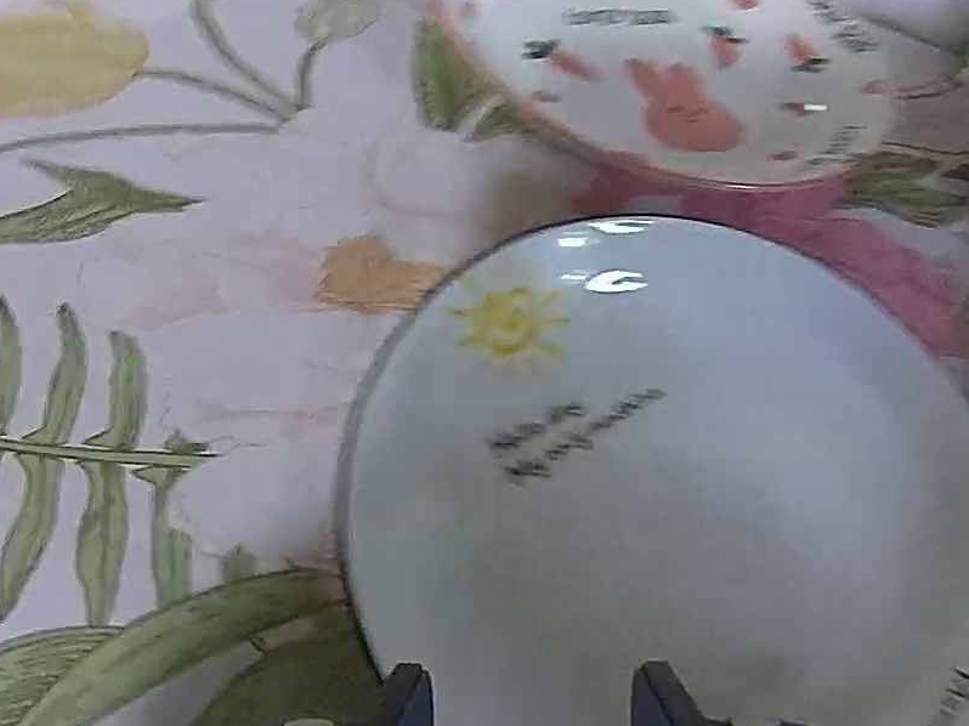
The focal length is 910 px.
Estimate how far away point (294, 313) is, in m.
0.28
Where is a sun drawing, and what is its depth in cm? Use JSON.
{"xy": [515, 324], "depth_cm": 25.5}
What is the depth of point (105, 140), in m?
0.30
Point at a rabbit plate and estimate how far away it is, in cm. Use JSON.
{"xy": [650, 34], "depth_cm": 36.8}
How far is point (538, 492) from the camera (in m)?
0.25
